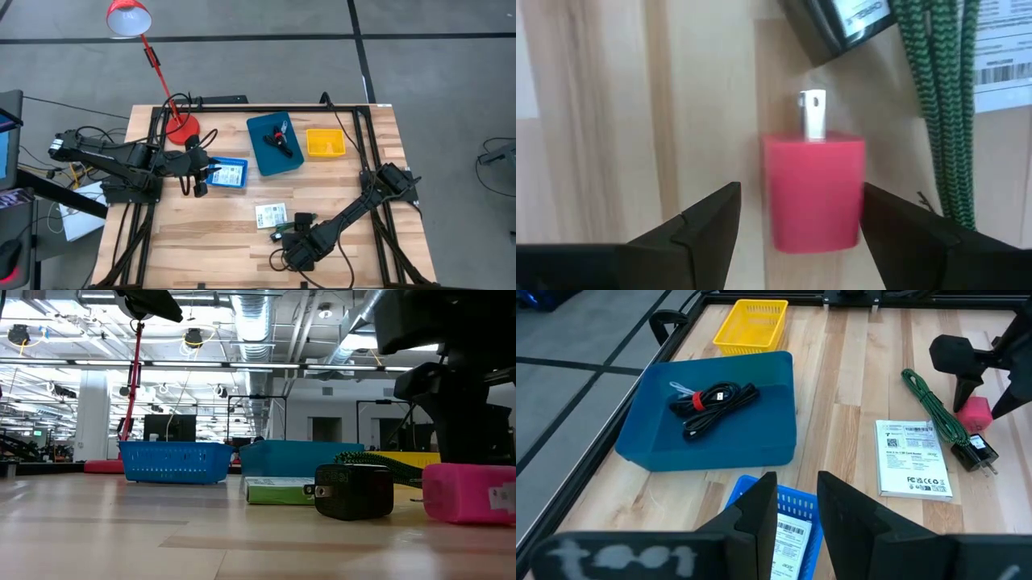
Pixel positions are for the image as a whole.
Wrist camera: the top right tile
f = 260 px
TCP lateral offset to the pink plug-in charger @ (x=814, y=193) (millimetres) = right: 2
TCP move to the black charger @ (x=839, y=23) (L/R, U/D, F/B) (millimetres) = right: 9 / up: 63 / back: 9
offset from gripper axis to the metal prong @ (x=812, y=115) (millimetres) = right: 3 / up: 33
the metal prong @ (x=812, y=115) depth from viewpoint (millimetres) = 93
